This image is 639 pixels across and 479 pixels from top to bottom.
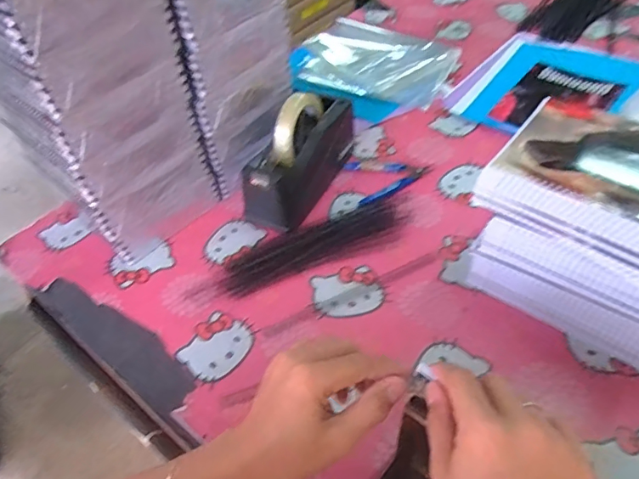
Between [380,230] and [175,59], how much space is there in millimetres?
324

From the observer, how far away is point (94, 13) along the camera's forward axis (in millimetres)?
452

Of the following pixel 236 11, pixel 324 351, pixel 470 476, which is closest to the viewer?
pixel 470 476

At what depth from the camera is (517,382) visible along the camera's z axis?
0.503 metres

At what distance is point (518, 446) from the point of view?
272 mm

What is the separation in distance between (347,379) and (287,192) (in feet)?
1.140

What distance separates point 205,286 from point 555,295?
40.1cm

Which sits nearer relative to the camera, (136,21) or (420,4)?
(136,21)

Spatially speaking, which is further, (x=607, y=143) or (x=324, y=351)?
(x=607, y=143)

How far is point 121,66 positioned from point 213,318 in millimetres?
293

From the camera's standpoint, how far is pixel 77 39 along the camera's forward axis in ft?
1.471

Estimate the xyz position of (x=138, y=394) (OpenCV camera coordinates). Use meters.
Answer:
(-0.198, 0.170, 0.531)

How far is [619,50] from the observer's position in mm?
923

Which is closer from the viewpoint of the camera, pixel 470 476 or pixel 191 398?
pixel 470 476

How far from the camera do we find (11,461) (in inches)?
55.52

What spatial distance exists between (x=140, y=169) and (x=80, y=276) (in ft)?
0.605

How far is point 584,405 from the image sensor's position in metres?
0.483

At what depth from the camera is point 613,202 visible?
43.2cm

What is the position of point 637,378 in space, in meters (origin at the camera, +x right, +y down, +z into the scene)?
(0.316, 0.138, 0.494)

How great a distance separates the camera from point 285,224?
0.657 metres

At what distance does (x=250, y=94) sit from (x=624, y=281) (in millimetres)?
480

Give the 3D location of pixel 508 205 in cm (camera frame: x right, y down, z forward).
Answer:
(18.7, -3.4, 48.9)

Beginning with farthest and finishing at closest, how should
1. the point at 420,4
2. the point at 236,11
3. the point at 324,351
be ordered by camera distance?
1. the point at 420,4
2. the point at 236,11
3. the point at 324,351
